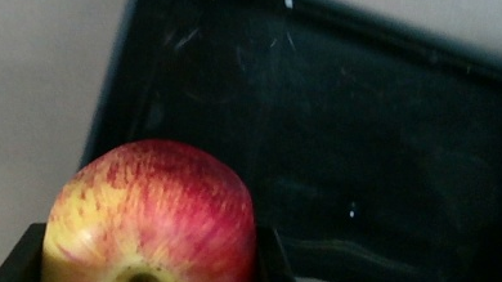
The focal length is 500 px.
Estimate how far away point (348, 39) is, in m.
0.30
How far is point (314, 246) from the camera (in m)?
0.33
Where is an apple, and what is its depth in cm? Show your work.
Pixel: (148, 247)
Opposite edges: (43, 259), (255, 259)
Apparent size = 255 - 43 = 212 px
Actual size ~ 5.8 cm
Depth = focal length * actual size / apparent size = 500 * 5.8 / 212 = 13.7 cm
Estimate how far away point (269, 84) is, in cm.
30.8
